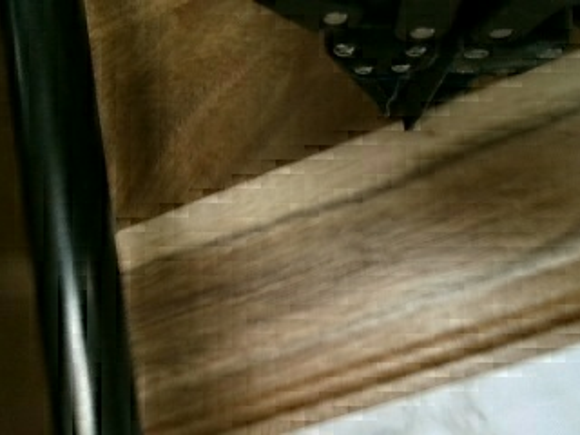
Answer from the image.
measured depth of point <125, 136> - 21.8 centimeters
point <278, 75> distance from lens - 20.7 centimeters
point <118, 129> camera range - 21.8 centimeters
point <48, 214> observed depth - 14.1 centimeters
point <414, 165> camera distance - 19.4 centimeters
range to point <541, 106> - 18.7 centimeters
point <550, 339> depth from viewpoint - 18.5 centimeters
